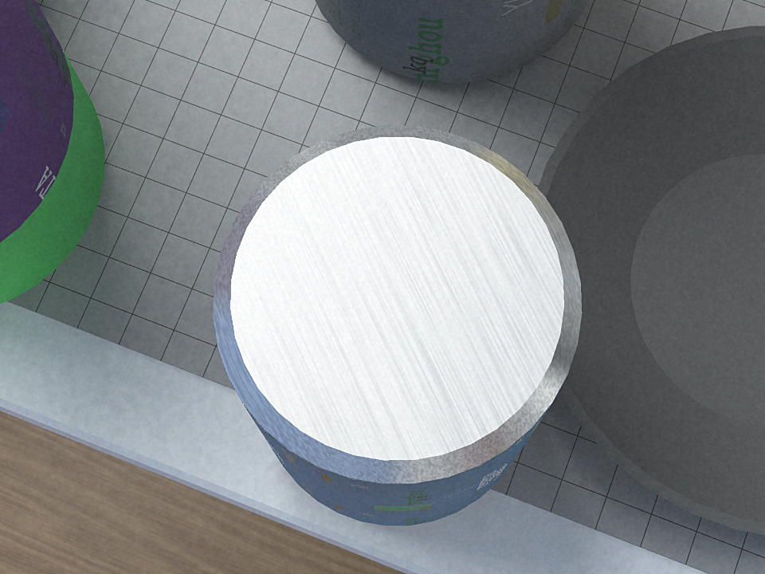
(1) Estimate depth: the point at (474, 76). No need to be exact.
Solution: about 15 inches
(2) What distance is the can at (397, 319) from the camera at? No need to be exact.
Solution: about 11 inches
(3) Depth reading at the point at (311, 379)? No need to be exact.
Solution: about 11 inches
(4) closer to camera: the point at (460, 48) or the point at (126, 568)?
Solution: the point at (460, 48)
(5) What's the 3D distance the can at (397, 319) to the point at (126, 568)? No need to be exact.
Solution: about 38 inches
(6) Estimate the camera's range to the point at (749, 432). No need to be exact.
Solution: about 15 inches
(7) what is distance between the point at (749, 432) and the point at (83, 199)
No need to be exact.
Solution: about 8 inches
